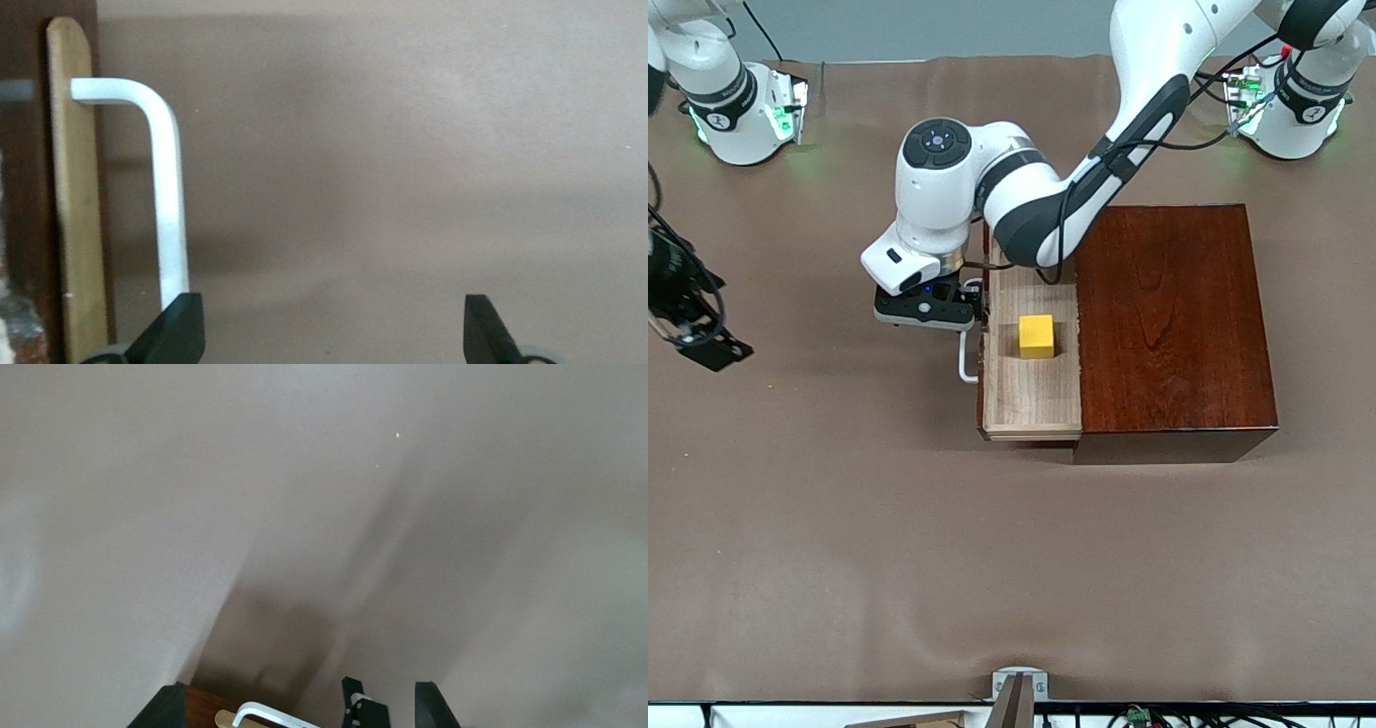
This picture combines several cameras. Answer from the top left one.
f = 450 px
How do I get my jaws over to the handle near (165, 202)? Need all three directions. Round it.
=> Left: 6 cm, then up: 5 cm, then back: 1 cm
